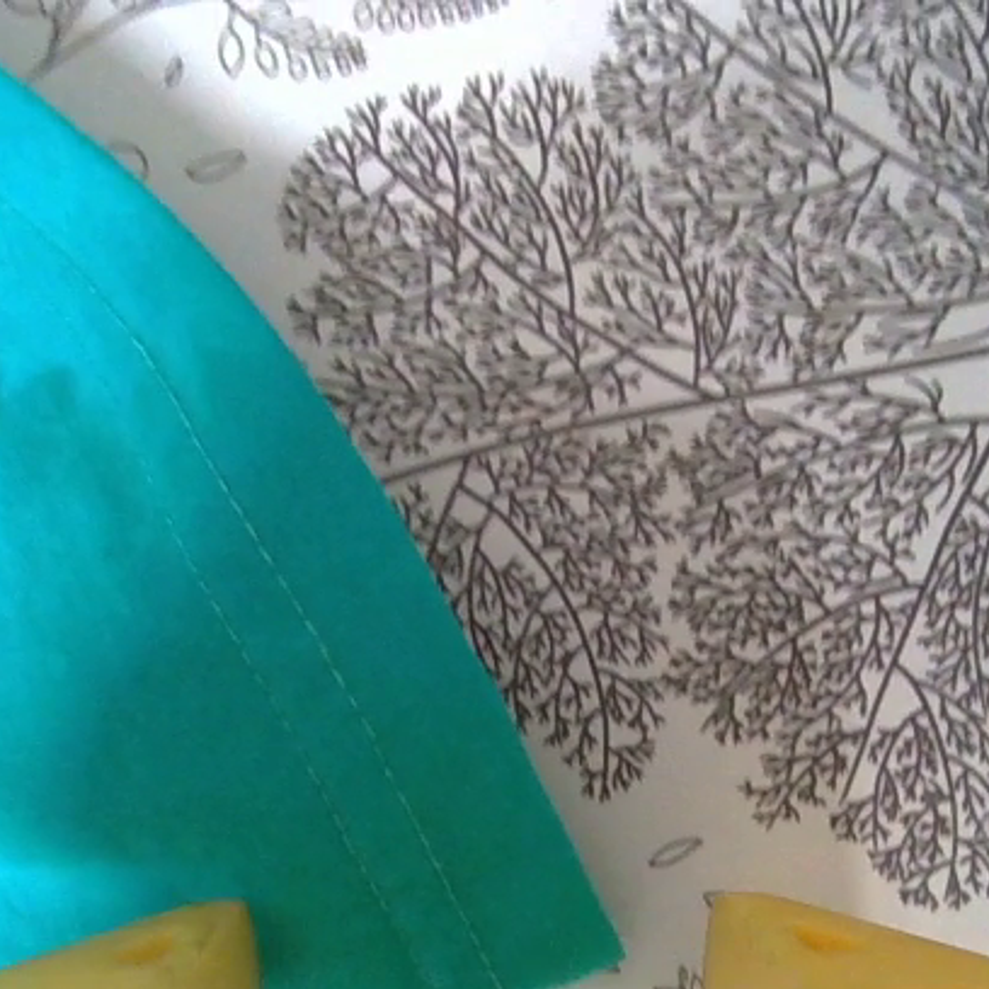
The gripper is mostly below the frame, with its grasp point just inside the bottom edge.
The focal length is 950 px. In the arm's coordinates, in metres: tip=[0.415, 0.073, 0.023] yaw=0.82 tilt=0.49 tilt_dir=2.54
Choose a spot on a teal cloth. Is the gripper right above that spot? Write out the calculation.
Teal cloth: pixel (78, 643)
Where the gripper would land: (484, 928)
Error right in the picture: about -0.041 m
Error up in the picture: about 0.030 m
Picture right, in the arm's axes = (cos(yaw), sin(yaw)) = (cos(0.82), sin(0.82)) = (0.682, 0.731)
Picture up, in the arm's axes = (-sin(yaw), cos(yaw)) = (-0.731, 0.682)
Move = error right * picture right + error up * picture up = -0.041 * (0.682, 0.731) + 0.030 * (-0.731, 0.682) = (-0.050, -0.010) m
Target = tip + move = (0.415, 0.073) + (-0.050, -0.010) = (0.365, 0.063) m
Distance to move = sqrt((-0.050)^2 + (-0.010)^2) = 0.051 m
Lined up (within 0.02 m)? 0.051 >= 0.02, so no
